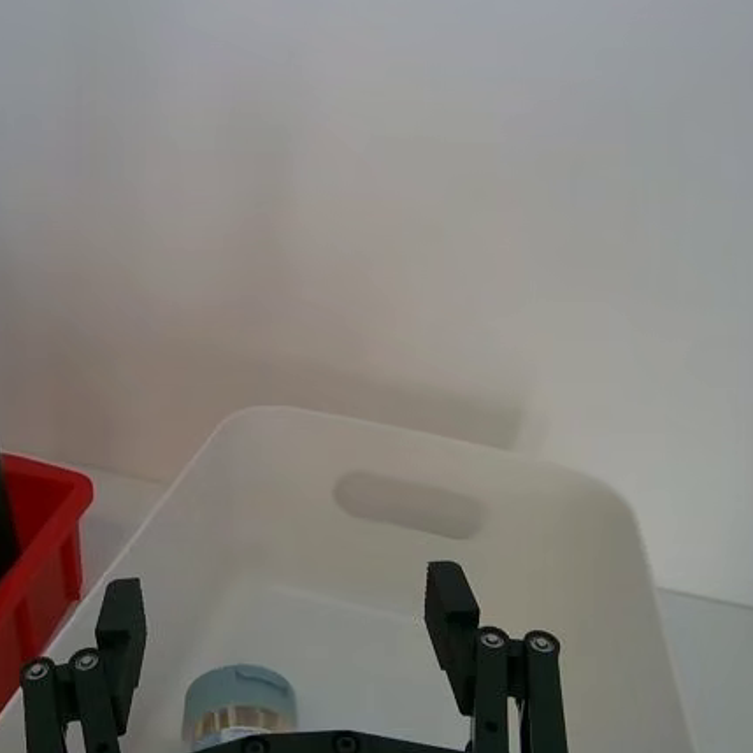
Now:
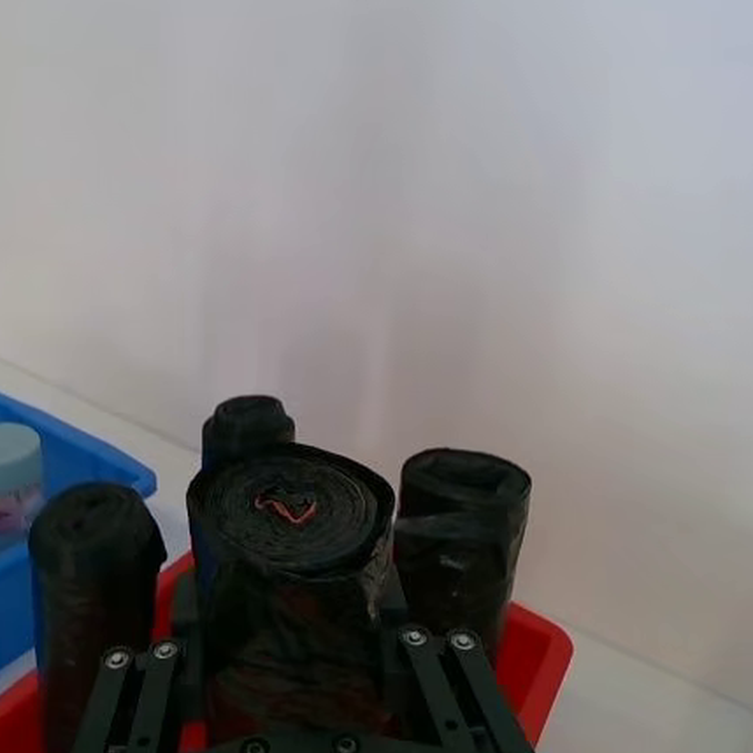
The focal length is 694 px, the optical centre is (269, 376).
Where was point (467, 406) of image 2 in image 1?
[20, 305]
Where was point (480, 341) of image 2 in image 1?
[12, 243]
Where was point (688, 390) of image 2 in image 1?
[173, 259]
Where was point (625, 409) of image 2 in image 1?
[135, 284]
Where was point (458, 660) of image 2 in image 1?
on the gripper
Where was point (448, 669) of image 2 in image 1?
on the gripper
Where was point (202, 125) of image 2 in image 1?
out of view
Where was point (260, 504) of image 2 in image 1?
out of view
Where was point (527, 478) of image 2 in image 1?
out of view
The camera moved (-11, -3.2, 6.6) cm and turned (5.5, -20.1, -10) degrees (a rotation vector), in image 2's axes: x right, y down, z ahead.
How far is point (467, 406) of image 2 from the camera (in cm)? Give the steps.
Match in image 1: (20, 305)
Lens distortion: small
Without the rotation = (20, 305) rotated by (-5.5, 20.1, 10) degrees = (282, 355)
Shift in x = 282 - 467 = -185 px
Pixels from centre = 282 - 269 = 13 px
Depth = (focal length * move right - pixels from centre * move ahead) / shift = (694 * (-11) - 13 * 6.6) / (-185) = (-7634 - 85.8) / (-185) = -7719.8 / (-185) = 41.7 cm
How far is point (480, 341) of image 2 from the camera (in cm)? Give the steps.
Match in image 1: (12, 243)
Lens distortion: small
Without the rotation = (12, 243) rotated by (-5.5, 20.1, 10) degrees = (286, 298)
Shift in x = 286 - 480 = -194 px
Pixels from centre = 286 - 269 = 17 px
Depth = (focal length * move right - pixels from centre * move ahead) / shift = (694 * (-11) - 17 * 6.6) / (-194) = (-7634 - 112.2) / (-194) = -7746.2 / (-194) = 39.9 cm
